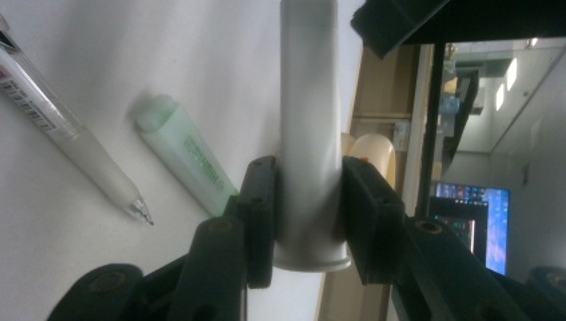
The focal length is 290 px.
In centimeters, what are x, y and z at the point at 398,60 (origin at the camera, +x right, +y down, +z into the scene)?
(64.6, -55.4, 161.2)

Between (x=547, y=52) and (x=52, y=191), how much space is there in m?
4.366

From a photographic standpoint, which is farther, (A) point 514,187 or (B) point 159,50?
(A) point 514,187

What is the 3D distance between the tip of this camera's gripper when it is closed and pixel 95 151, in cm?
8.5

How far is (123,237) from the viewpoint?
0.141 m

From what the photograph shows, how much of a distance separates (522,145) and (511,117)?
0.363 m

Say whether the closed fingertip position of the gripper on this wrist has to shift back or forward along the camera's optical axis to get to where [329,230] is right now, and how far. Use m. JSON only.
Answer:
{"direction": "back", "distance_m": 0.035}

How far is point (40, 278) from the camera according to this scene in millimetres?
111

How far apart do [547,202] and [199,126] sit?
403.9cm

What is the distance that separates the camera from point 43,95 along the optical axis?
0.099 meters

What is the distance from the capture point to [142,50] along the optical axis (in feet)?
0.462

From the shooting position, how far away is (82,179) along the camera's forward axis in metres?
0.121

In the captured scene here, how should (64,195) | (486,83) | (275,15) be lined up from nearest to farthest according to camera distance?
1. (64,195)
2. (275,15)
3. (486,83)

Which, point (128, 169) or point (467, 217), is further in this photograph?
point (467, 217)

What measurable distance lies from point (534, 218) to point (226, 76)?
4.119m

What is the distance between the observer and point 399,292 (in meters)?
0.060

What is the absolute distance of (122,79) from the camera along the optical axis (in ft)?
0.438

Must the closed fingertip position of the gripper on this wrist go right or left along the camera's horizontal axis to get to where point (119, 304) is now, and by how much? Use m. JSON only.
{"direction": "left", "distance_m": 0.037}

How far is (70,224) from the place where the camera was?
119mm

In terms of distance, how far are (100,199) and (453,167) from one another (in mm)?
4272

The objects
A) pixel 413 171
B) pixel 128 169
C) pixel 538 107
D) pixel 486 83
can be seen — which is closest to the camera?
pixel 128 169

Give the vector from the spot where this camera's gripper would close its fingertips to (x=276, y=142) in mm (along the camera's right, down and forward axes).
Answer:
(-14, -23, 161)

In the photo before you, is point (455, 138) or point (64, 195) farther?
point (455, 138)

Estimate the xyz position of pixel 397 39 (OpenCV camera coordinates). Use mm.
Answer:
(49, -52, 124)

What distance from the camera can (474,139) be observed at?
12.243ft

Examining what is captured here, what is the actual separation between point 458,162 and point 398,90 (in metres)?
2.777

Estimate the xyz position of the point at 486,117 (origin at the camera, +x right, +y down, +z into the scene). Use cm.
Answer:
(262.2, -55.5, 370.3)
